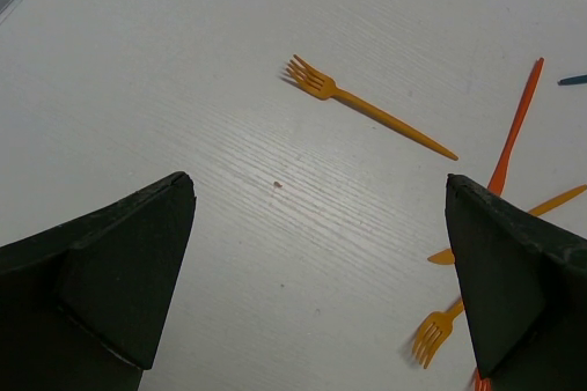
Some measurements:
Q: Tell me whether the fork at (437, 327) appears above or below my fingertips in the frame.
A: Below
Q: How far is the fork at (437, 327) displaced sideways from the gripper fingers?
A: Right 9.0 cm
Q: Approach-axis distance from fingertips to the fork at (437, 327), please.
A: ~3.1 cm
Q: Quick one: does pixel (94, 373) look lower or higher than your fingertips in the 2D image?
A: Lower
